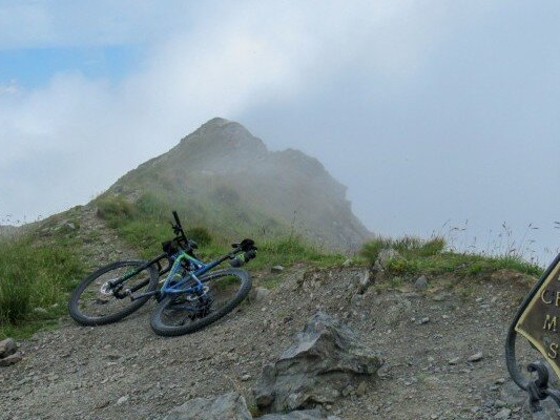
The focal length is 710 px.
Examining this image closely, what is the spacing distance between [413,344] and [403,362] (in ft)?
1.21

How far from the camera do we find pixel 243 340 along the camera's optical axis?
7232mm

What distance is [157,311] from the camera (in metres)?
8.46

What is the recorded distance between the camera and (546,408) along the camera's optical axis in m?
4.20

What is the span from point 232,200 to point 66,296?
11.5 m

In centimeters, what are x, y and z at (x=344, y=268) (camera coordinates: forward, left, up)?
(815, -74, -67)

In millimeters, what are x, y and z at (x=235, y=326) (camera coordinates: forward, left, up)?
(7716, 476, -1259)

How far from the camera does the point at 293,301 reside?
7806 millimetres

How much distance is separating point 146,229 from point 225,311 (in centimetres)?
547

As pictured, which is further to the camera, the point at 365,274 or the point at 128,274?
the point at 128,274

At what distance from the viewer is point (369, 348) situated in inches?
223

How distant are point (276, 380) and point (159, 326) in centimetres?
297

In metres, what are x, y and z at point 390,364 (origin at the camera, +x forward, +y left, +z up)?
(5.86, -0.92, -1.29)

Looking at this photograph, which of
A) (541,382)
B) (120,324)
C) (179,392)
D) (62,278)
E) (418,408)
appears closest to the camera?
(541,382)

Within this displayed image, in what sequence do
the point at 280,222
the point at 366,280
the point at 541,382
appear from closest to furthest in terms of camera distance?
the point at 541,382
the point at 366,280
the point at 280,222

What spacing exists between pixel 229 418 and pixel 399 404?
1349 millimetres

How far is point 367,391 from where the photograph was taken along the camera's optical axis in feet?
17.8

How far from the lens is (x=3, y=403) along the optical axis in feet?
23.4

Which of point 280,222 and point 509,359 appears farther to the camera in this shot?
point 280,222

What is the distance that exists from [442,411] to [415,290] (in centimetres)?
231

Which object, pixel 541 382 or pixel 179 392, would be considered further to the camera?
pixel 179 392

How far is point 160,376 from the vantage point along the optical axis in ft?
22.4

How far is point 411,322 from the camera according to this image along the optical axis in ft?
21.6
